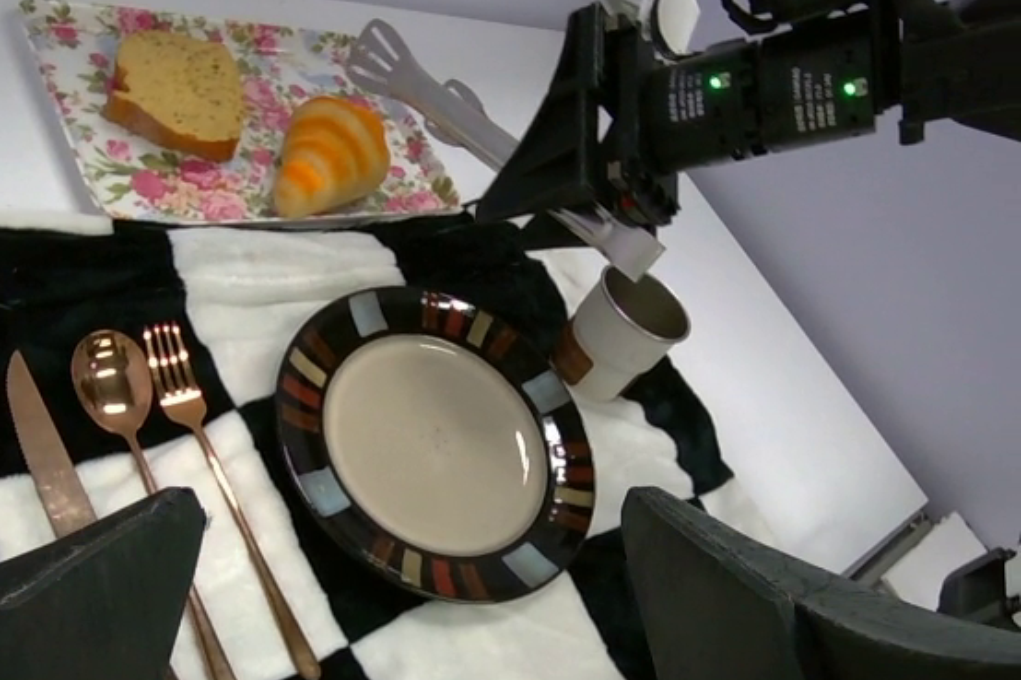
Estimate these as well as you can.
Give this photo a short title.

Robot at a Set Table

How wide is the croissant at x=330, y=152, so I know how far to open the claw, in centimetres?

8.5

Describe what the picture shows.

A robot arm reaches over a table set with a dark-rimmed plate, copper-coloured cutlery, a cup and a floral tray of baked goods on a black and white checked cloth.

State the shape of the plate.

Round

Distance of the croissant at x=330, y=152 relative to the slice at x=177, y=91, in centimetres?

11.4

